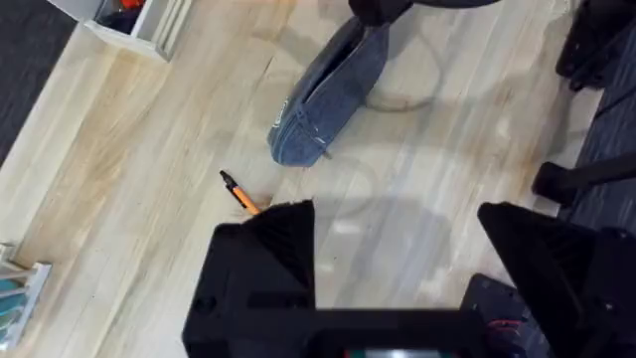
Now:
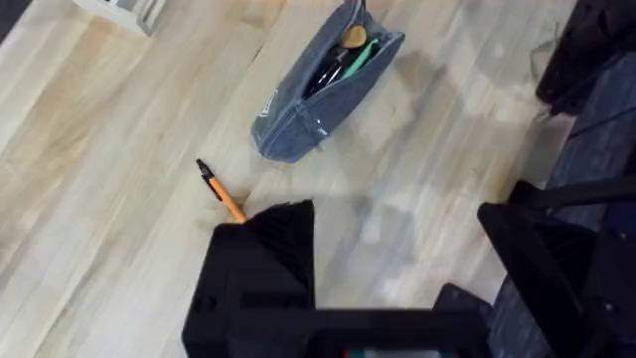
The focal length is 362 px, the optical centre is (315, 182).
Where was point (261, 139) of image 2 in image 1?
[273, 148]
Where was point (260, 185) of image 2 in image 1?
[281, 191]
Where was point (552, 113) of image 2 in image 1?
[573, 89]
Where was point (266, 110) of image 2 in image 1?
[278, 121]
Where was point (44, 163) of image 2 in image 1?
[88, 187]
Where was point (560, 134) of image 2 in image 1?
[587, 111]
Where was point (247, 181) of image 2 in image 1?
[269, 188]
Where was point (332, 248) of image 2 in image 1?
[355, 245]
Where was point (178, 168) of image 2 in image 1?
[204, 181]
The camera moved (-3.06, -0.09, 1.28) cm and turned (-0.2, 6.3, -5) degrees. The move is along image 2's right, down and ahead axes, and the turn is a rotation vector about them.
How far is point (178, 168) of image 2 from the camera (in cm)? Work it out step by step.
In image 1: (204, 181)
Lens distortion: small
Without the rotation = (204, 181) rotated by (0.2, -6.3, 5) degrees = (159, 168)
Parallax in x = 159 - 178 = -19 px
Pixels from centre = 159 - 315 = -156 px
Depth = (focal length * move right - pixels from centre * move ahead) / parallax = (362 * (-3.06) - (-156) * 1.28) / (-19) = (-1107.72 - (-199.68)) / (-19) = -908.04 / (-19) = 47.8 cm
